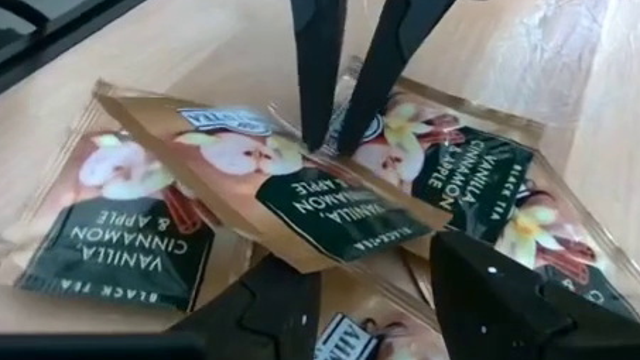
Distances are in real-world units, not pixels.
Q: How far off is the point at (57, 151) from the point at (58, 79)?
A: 1.3 in
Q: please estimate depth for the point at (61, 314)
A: 4.6 in
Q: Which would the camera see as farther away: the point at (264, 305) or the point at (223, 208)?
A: The point at (223, 208)
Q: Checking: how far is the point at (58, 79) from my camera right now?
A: 6.4 in
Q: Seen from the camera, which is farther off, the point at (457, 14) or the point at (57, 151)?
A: The point at (457, 14)
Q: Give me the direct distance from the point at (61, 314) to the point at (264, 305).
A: 3.0 in
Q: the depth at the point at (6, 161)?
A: 5.6 in
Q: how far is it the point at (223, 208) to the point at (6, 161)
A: 3.5 in
